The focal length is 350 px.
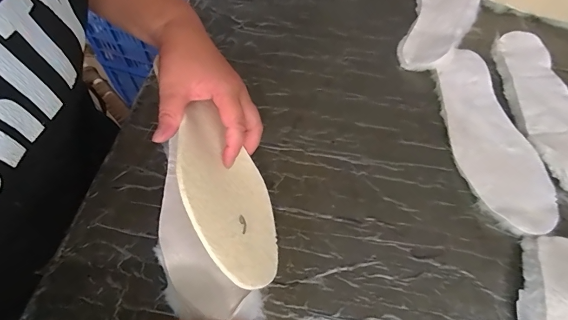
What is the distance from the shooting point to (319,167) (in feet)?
1.379

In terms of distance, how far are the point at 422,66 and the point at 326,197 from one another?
0.239 meters

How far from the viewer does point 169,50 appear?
0.324 metres

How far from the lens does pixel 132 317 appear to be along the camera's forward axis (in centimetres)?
32.6

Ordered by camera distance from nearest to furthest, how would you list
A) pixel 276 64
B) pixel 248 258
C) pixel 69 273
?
pixel 248 258, pixel 69 273, pixel 276 64

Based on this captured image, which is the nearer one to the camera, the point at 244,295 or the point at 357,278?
the point at 244,295

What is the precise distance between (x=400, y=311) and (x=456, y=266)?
3.02 inches

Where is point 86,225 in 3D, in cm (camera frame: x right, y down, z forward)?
(-20.7, 6.9, 36.9)

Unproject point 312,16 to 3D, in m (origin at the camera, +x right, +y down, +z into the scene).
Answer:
(0.046, -0.231, 0.565)

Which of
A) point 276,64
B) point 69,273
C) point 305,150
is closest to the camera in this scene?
point 69,273

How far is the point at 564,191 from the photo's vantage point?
405 mm

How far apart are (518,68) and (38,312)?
633 millimetres

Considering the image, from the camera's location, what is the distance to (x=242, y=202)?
33.0 cm

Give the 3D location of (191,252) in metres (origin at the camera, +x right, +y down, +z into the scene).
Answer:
(-0.090, 0.090, 0.342)

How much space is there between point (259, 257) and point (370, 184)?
16.7 cm

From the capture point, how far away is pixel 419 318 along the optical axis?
0.334m

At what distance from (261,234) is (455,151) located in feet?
0.858

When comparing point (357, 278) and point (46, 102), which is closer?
point (46, 102)

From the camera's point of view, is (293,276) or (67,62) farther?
(293,276)

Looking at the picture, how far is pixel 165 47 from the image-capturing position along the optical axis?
32.6 centimetres

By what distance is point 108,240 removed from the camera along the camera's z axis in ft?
1.183

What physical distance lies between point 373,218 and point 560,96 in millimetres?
307

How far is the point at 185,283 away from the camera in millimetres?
317
